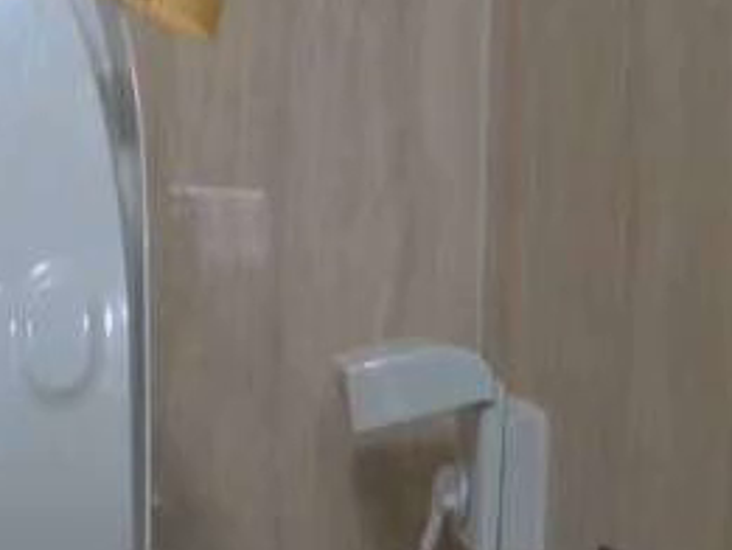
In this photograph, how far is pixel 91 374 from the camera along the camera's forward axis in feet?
1.297

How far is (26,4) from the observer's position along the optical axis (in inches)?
17.46

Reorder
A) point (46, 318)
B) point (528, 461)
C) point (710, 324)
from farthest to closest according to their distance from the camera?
point (528, 461)
point (710, 324)
point (46, 318)

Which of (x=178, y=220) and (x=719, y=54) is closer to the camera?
(x=719, y=54)

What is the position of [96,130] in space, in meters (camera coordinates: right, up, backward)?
(-0.128, 0.052, -0.430)

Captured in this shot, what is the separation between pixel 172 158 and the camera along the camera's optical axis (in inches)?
28.99

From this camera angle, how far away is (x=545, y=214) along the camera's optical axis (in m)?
0.743

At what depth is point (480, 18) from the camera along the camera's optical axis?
77.3cm

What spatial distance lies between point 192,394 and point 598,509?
0.320 metres

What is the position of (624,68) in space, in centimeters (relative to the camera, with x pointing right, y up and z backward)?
(17.6, 10.6, -62.3)

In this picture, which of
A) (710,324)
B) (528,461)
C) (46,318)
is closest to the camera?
(46,318)

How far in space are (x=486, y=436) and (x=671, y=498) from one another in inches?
6.35

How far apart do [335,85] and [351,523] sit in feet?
0.878

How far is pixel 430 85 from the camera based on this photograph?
76.0 centimetres

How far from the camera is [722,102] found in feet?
1.663

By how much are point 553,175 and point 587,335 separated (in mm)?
117

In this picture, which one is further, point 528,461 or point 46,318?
point 528,461

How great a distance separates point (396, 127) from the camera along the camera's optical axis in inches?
29.63

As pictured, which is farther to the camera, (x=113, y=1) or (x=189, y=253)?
(x=189, y=253)

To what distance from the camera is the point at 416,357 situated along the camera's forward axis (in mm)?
677

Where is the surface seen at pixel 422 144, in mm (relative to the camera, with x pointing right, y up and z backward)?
(46, 81, -754)

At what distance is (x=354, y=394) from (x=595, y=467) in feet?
0.580

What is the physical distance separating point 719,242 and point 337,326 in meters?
0.320
